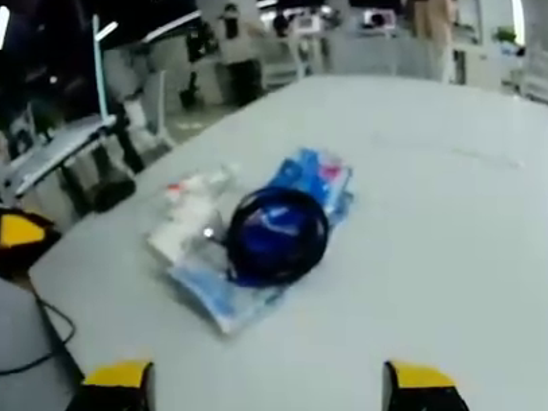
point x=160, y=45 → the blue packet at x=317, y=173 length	4.8 m
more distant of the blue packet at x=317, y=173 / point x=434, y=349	The blue packet at x=317, y=173
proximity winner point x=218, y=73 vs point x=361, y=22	Point x=361, y=22
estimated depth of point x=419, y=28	2.0 m
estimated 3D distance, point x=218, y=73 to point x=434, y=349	4.1 m
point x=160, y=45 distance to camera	3.9 m
